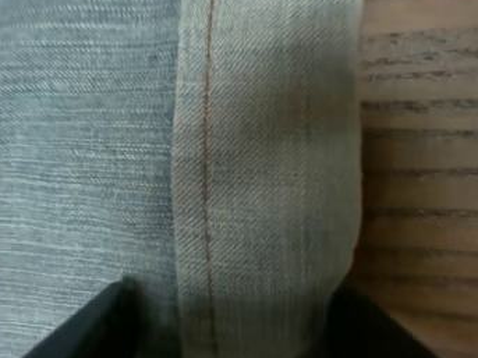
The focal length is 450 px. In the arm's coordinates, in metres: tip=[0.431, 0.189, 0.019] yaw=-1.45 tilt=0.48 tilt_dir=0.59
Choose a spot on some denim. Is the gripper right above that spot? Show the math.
Denim: at (74, 109)
Where the gripper would land: (252, 274)
Error right in the picture ≈ -0.053 m
Error up in the picture ≈ 0.045 m
Picture right, in the arm's axes = (cos(yaw), sin(yaw)) = (cos(-1.45), sin(-1.45)) = (0.121, -0.993)
Picture up, in the arm's axes = (-sin(yaw), cos(yaw)) = (0.993, 0.121)
Move = error right × picture right + error up × picture up = -0.053 × (0.121, -0.993) + 0.045 × (0.993, 0.121) = (0.038, 0.058) m
New position = tip + move = (0.431, 0.189) + (0.038, 0.058) = (0.469, 0.247) m
Distance to move = √(0.038² + 0.058²) = 0.069 m
Lined up (within 0.02 m)? 0.069 ≥ 0.02, so no
